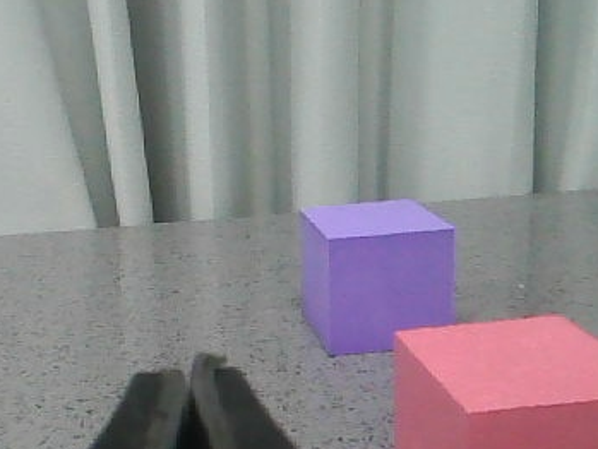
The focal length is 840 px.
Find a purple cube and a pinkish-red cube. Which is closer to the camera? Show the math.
Purple cube: at (377, 257), depth ~ 39.5 cm
Pinkish-red cube: at (533, 434), depth ~ 23.6 cm
Depths: 23.6 < 39.5
Closer to the camera: pinkish-red cube
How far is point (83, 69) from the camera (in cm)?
65.9
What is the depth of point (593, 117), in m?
0.67
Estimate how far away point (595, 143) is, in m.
0.68
